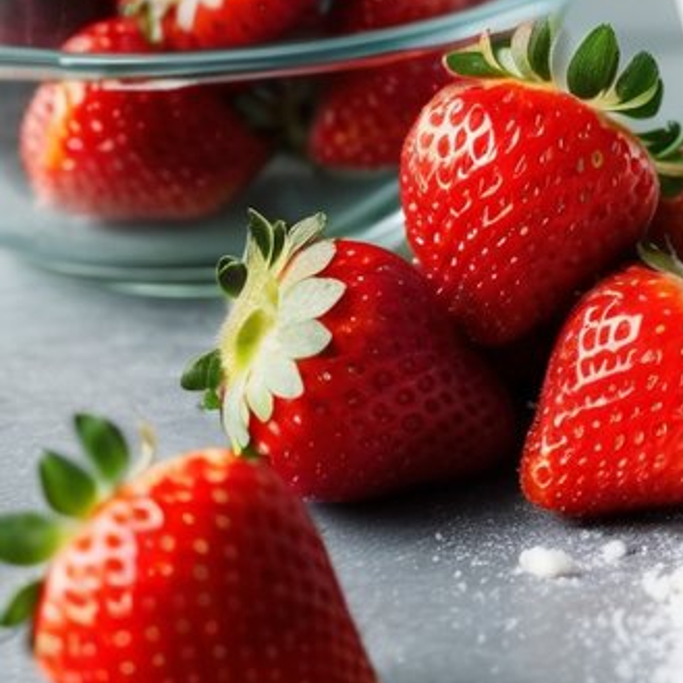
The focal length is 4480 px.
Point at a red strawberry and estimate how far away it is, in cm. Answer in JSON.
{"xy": [349, 370], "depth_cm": 67.1}
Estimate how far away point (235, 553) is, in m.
0.610
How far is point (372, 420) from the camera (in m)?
0.675
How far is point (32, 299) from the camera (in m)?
0.767
